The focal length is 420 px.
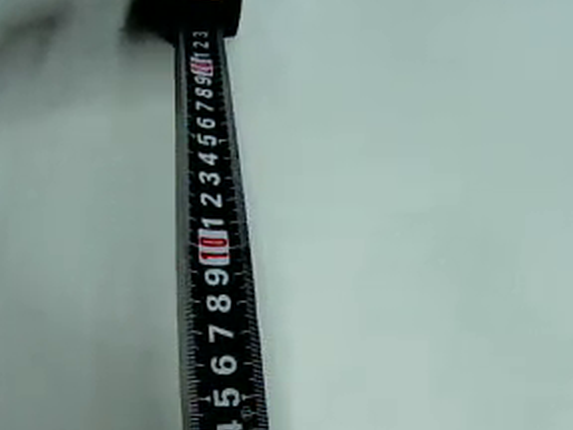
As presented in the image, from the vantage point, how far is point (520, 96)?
0.657 feet

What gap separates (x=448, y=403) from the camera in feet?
0.408

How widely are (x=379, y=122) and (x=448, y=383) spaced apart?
11.0cm

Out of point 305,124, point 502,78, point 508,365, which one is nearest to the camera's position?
point 508,365

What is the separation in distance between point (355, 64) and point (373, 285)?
0.373ft

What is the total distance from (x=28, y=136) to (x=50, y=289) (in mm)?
86

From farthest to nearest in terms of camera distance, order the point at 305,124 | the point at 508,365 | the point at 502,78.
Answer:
the point at 502,78, the point at 305,124, the point at 508,365

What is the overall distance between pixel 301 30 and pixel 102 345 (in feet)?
0.588

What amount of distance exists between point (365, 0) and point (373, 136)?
0.371 ft

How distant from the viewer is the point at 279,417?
4.75 inches

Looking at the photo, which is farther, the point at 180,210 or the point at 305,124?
the point at 305,124

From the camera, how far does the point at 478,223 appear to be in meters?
0.158

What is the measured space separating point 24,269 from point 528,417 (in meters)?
0.201

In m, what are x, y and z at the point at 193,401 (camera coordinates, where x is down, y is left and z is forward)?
(0.050, 0.025, 0.103)

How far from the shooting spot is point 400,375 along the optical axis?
0.422 feet

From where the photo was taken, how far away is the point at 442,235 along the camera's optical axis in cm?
15.5

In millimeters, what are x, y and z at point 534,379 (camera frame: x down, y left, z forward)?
(54, -95, 129)

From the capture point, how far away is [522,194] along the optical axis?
16.8 cm

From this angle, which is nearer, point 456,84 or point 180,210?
point 180,210

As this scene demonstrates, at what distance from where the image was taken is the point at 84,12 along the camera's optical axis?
0.227 m

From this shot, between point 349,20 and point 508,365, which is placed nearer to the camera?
point 508,365

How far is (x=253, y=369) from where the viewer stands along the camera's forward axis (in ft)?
0.365

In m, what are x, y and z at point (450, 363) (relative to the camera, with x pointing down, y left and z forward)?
(0.048, -0.058, 0.131)
